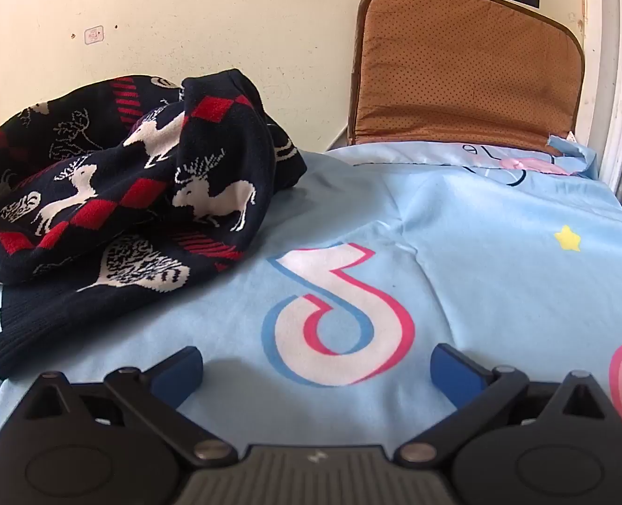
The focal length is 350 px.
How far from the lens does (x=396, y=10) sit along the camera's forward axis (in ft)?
1.04

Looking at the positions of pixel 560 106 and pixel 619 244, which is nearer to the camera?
pixel 619 244

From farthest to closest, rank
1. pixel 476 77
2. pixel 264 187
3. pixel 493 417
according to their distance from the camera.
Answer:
pixel 476 77
pixel 264 187
pixel 493 417

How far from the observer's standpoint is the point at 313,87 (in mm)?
389

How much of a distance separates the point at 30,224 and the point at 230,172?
15.8cm

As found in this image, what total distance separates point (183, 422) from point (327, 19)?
16.54 inches

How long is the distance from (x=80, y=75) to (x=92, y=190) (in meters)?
0.31

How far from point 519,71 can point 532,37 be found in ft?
0.19

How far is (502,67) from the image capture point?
34.5 centimetres

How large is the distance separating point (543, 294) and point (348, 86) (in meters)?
0.33

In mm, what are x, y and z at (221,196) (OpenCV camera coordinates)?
(-56, -35, 209)

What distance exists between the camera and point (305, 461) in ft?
0.17

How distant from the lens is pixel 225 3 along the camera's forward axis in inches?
12.93

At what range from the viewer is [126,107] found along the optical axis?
244 mm

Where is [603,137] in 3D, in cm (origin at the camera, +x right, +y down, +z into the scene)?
(45.0, -18.9, 37.4)

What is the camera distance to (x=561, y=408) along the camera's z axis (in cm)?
5.8

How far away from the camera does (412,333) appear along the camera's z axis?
0.15 meters

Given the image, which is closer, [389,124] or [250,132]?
[250,132]

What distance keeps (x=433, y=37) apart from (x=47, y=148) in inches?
16.31

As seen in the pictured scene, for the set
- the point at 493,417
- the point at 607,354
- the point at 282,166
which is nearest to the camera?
the point at 493,417

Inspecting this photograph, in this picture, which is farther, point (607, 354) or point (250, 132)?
point (250, 132)

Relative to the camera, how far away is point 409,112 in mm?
385

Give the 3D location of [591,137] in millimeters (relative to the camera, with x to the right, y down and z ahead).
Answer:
(433, -189, 388)
